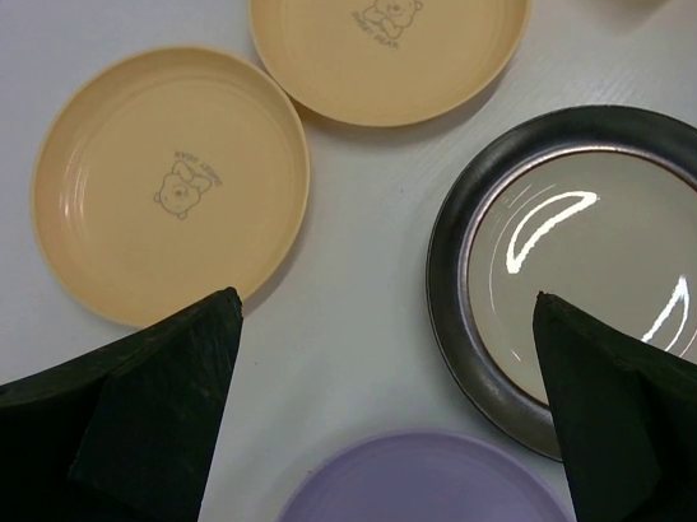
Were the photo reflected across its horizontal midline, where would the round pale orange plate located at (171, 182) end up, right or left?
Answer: Left
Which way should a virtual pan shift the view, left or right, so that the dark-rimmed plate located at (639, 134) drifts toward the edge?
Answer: Left
